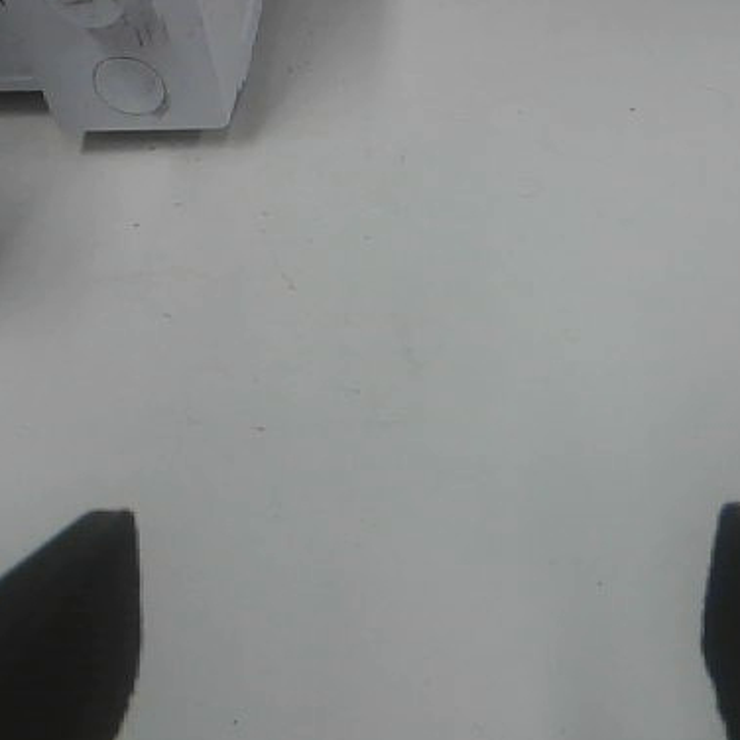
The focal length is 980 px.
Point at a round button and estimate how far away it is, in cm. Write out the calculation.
Position in the image: (128, 83)
Opposite edges: (95, 86), (164, 86)
Span in the image = 164 - 95 = 69 px
Physical span: about 3.5 cm
Depth = focal length * physical span / span in the image = 980 * 3.5 / 69 = 49.7 cm
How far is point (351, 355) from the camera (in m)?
0.446
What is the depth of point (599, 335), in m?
0.448
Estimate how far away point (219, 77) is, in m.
0.498
